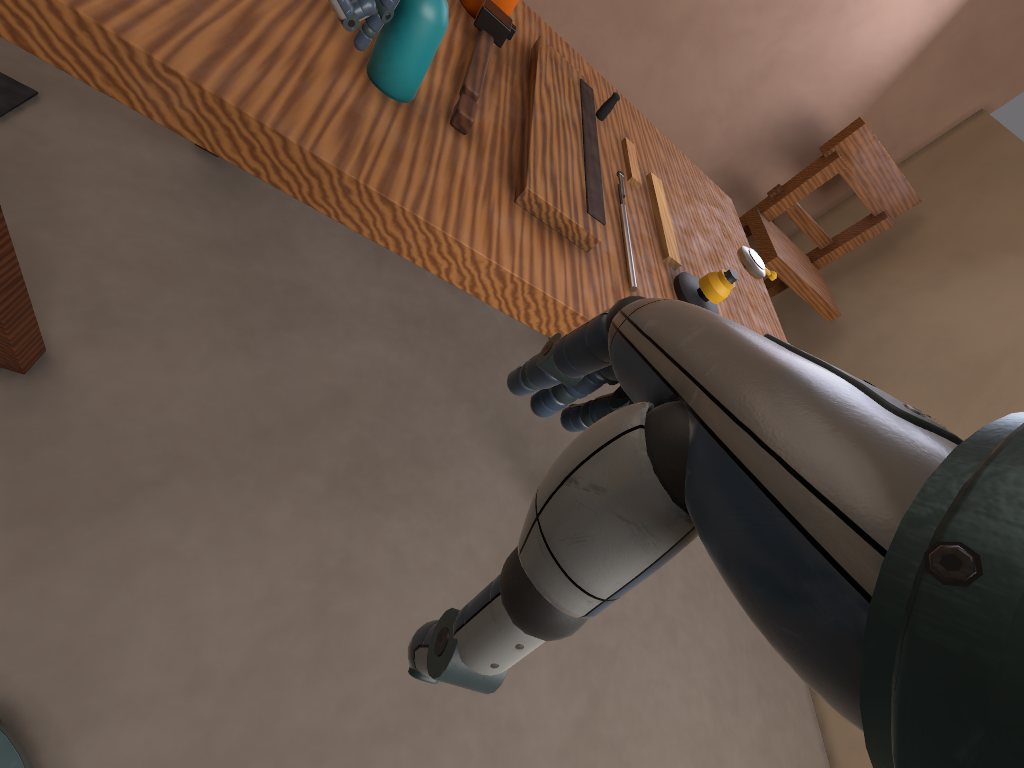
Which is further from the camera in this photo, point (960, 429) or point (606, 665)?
point (960, 429)

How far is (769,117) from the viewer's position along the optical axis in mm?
2153

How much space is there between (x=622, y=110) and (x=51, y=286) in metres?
1.310

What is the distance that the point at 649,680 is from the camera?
4.332 ft

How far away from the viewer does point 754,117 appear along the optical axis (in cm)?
215.7

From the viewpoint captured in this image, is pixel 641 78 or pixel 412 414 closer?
pixel 412 414

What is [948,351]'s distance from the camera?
181.0 centimetres

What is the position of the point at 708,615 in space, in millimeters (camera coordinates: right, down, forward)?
(722, 851, 1606)

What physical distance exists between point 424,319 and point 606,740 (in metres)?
1.305

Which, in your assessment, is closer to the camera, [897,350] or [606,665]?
[606,665]

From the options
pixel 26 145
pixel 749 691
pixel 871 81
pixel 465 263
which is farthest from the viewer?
pixel 871 81

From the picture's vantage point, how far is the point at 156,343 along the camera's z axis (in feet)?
3.130

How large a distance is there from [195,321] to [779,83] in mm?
2557

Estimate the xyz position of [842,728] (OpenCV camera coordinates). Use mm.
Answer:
(1238, 1290, 1636)

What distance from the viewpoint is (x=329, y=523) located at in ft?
3.265

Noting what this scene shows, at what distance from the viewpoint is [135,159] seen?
111.2 centimetres

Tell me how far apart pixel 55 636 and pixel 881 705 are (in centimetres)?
105.9

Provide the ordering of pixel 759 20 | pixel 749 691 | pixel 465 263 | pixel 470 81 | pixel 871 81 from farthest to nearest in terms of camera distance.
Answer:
pixel 871 81 > pixel 759 20 > pixel 749 691 > pixel 470 81 > pixel 465 263

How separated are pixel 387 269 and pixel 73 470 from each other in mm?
929

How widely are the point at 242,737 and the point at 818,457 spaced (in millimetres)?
1058

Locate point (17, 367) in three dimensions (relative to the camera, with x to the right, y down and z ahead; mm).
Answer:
(-889, -30, 785)

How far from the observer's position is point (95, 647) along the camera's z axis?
2.323 feet

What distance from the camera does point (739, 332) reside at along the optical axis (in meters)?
0.089
